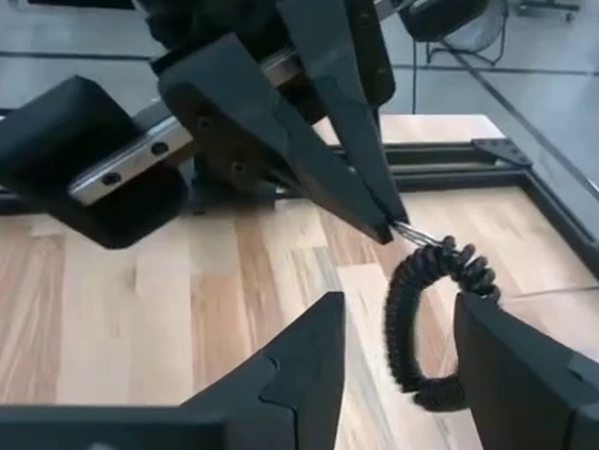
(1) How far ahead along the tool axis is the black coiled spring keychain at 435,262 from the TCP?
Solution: The black coiled spring keychain at 435,262 is 0.026 metres ahead.
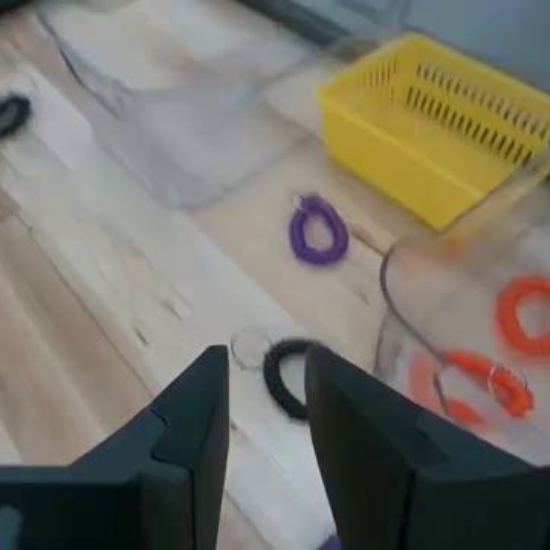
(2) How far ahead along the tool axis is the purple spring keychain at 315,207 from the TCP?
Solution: The purple spring keychain at 315,207 is 0.261 metres ahead.
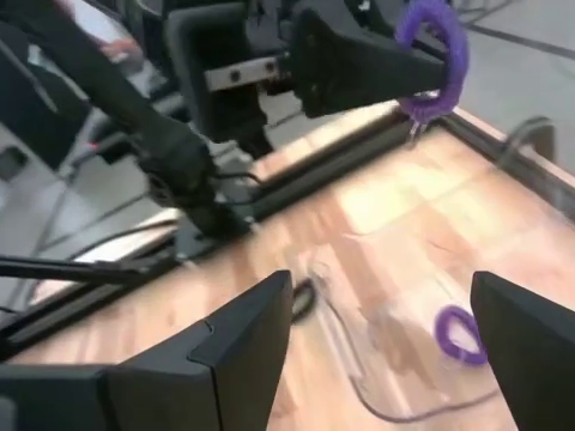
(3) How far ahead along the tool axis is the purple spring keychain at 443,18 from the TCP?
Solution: The purple spring keychain at 443,18 is 0.096 metres ahead.
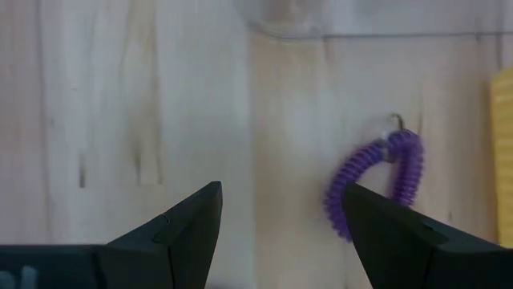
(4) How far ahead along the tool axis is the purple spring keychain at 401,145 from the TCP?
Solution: The purple spring keychain at 401,145 is 0.024 metres ahead.
